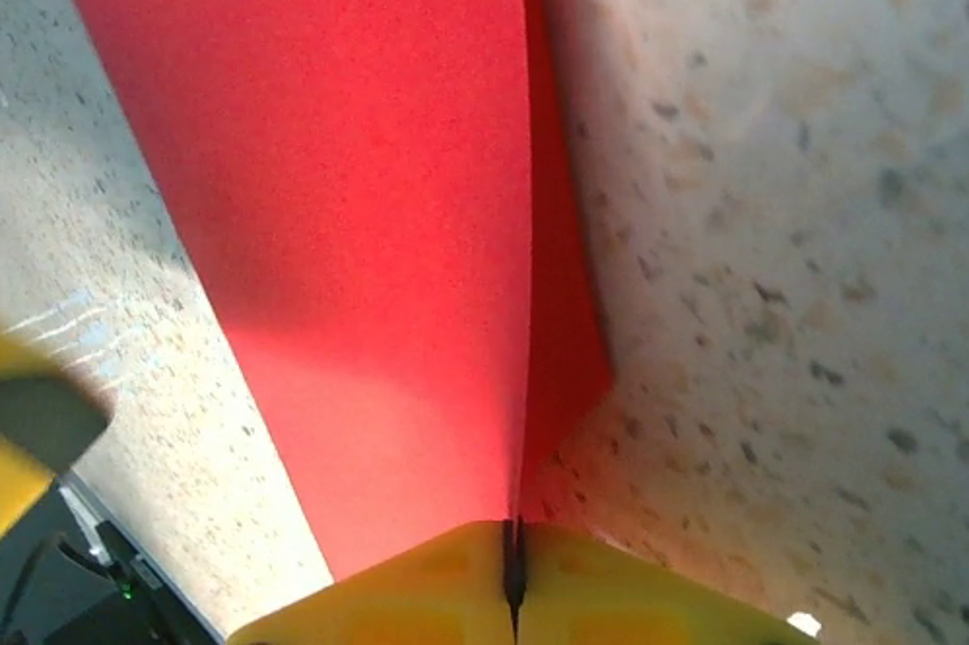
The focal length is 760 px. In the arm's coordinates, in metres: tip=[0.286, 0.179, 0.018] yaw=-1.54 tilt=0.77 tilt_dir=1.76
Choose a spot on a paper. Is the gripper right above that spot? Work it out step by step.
Paper: pixel (311, 156)
Where the gripper would land: (581, 504)
Error right in the picture ≈ -0.050 m
Error up in the picture ≈ 0.036 m
Picture right, in the arm's axes = (cos(yaw), sin(yaw)) = (cos(-1.54), sin(-1.54)) = (0.031, -1.000)
Picture up, in the arm's axes = (-sin(yaw), cos(yaw)) = (1.000, 0.031)
Move = error right × picture right + error up × picture up = -0.050 × (0.031, -1.000) + 0.036 × (1.000, 0.031) = (0.034, 0.051) m
New position = tip + move = (0.286, 0.179) + (0.034, 0.051) = (0.320, 0.230) m
Distance to move = √(0.034² + 0.051²) = 0.061 m
Lined up (within 0.02 m)? 0.061 ≥ 0.02, so no
